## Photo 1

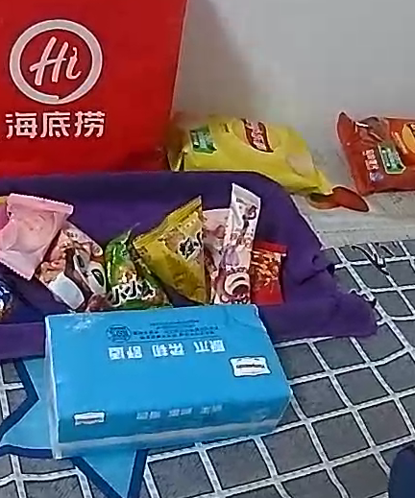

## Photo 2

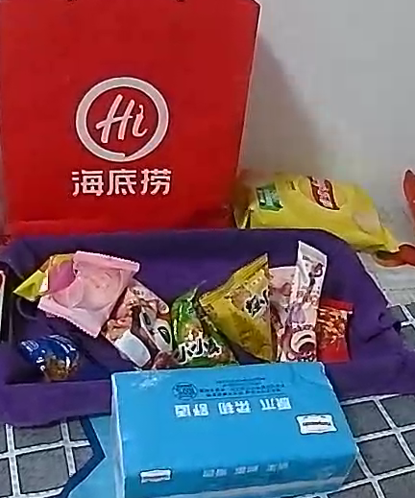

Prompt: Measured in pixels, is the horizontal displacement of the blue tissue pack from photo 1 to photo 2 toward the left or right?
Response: right

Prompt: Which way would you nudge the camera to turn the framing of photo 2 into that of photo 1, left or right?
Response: right

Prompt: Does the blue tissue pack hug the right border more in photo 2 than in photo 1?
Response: yes

